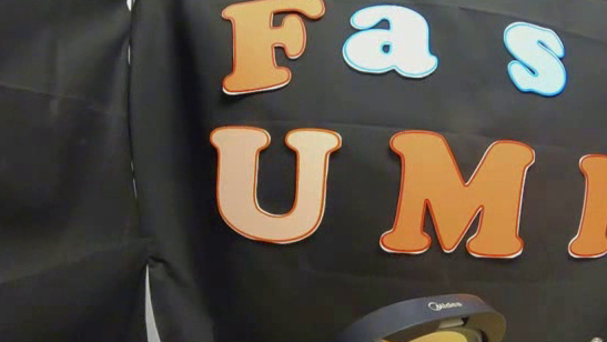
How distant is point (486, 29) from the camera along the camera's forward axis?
2.532 ft

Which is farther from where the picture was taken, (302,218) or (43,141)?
(302,218)

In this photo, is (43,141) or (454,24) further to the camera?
(454,24)

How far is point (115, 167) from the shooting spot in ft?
2.89

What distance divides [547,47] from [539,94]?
0.564 feet

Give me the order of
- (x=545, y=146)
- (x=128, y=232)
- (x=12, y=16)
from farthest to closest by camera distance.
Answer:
(x=128, y=232) > (x=545, y=146) > (x=12, y=16)

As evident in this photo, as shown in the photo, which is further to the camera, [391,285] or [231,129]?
[231,129]

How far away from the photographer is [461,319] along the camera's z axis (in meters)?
0.31

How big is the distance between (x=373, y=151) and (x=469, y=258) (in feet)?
1.20

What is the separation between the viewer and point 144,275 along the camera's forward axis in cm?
92.8

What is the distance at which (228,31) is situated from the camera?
0.91m

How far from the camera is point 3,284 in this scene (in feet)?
1.44

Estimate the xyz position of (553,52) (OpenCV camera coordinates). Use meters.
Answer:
(0.679, -0.375, 0.738)

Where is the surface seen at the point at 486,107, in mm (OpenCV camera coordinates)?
(440, -179, 763)

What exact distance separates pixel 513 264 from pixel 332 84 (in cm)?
66.5

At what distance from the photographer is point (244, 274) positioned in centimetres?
87.6

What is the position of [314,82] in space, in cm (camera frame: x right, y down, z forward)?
(2.9, -24.8, 85.5)

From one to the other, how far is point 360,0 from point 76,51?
2.455 feet

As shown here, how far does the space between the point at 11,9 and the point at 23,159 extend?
36.9 centimetres

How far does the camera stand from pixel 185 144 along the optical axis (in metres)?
0.96

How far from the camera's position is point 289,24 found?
88.3 centimetres

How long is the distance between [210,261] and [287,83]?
586 mm

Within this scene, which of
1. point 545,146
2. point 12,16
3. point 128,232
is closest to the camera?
point 12,16
